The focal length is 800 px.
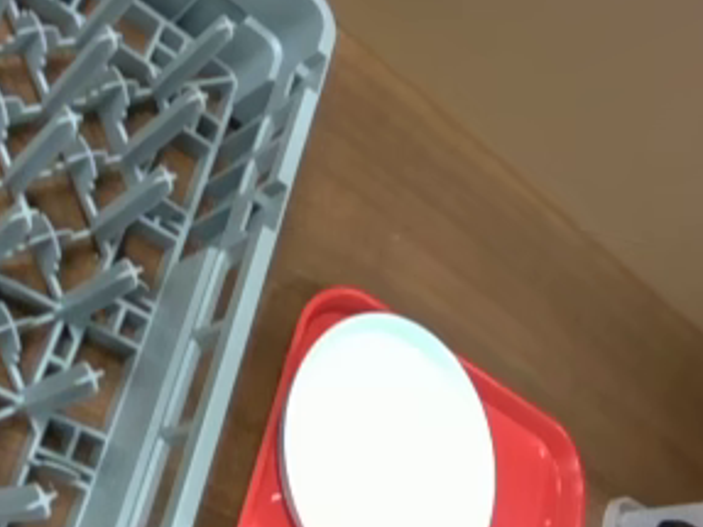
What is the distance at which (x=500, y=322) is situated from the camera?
0.660m

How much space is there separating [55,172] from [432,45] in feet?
1.086

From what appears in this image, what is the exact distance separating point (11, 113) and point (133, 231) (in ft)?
0.301

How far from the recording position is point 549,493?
2.094 ft

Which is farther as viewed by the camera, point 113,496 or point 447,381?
point 447,381

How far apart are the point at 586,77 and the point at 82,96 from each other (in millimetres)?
386

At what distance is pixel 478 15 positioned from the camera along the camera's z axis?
603mm

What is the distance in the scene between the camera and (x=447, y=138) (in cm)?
68.1

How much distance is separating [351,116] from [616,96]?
8.11 inches

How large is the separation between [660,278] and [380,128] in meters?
0.358

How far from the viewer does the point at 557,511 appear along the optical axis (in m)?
0.637

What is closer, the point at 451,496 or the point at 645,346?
the point at 451,496

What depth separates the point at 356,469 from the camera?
1.666 ft

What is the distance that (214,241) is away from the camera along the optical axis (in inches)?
17.04

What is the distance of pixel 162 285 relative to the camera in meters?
0.439

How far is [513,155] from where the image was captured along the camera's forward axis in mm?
717

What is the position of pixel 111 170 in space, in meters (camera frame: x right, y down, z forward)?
(-0.137, -0.053, 0.441)

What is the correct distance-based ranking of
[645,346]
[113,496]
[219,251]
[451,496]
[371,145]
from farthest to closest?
[645,346] → [371,145] → [451,496] → [219,251] → [113,496]

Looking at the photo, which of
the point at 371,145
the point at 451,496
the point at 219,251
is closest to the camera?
the point at 219,251

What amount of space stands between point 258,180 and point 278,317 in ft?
0.386

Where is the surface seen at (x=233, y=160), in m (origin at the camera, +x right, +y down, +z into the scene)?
(-0.071, -0.061, 0.472)

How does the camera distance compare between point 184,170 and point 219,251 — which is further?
point 184,170

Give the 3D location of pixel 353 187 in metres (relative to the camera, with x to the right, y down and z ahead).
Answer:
(0.000, -0.056, 0.591)
